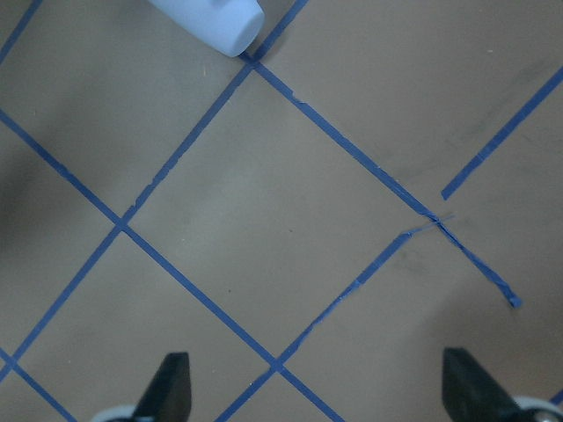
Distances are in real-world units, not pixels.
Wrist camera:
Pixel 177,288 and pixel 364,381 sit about 0.24 metres from each other.
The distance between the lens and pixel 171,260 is 0.48 metres.
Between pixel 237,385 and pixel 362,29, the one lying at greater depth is pixel 237,385.
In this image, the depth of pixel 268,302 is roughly 0.47 metres.
